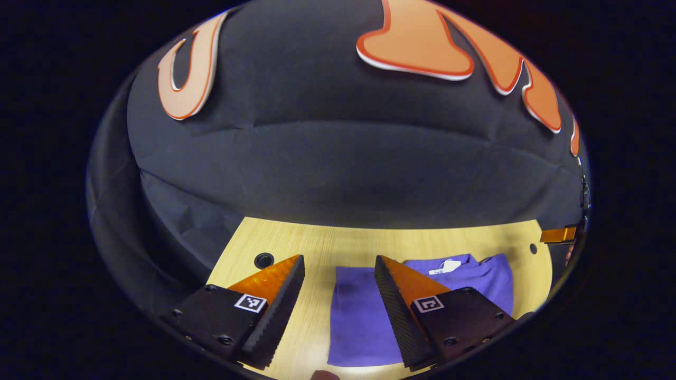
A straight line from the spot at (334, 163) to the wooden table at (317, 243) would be 27 cm long.
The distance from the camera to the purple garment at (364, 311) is 26 cm.
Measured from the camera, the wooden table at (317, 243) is 43 cm away.
